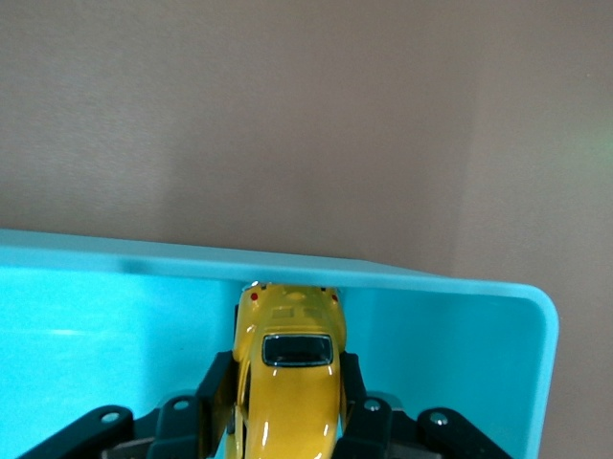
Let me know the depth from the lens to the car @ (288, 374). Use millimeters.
I'd say 127 mm.

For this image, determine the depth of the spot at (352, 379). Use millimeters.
135 mm or so.

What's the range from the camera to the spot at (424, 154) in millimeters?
Its depth is about 201 mm.

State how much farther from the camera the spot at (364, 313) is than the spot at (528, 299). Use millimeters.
Roughly 72 mm.

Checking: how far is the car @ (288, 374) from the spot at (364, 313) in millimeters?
82 mm

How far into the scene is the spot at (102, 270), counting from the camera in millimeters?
It's roughly 83 mm from the lens.

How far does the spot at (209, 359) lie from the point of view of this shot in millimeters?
I'd estimate 178 mm.

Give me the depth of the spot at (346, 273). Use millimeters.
It's about 105 mm away.

